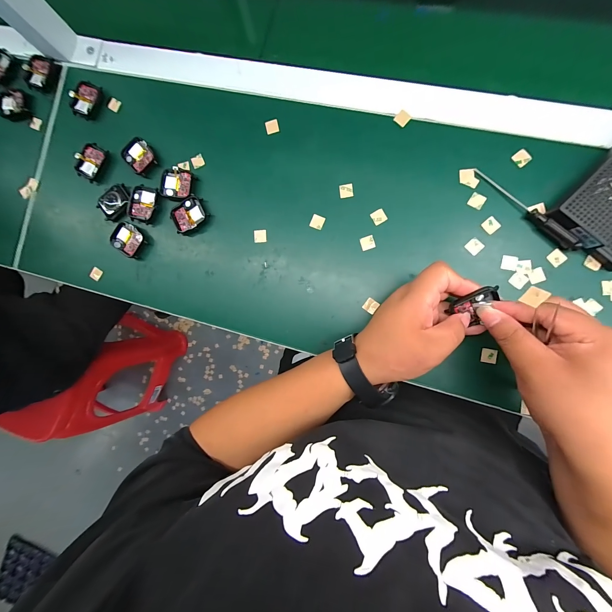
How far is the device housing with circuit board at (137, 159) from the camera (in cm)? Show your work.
Opposite edges: (132, 139), (156, 164)
Actual size ≈ 4.6 cm
Apparent size = √((156 − 132)² + (164 − 139)²) = 35 px
Focal length ≈ 270 px
Distance from the camera = focal length × actual size / apparent size = 270 × 4.6 / 35 = 35.5 cm
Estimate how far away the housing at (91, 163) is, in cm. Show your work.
Opposite edges: (96, 145), (79, 176)
Actual size ≈ 4.8 cm
Apparent size = √((96 − 79)² + (176 − 145)²) = 35 px
Distance from the camera = focal length × actual size / apparent size = 270 × 4.8 / 35 = 37.0 cm
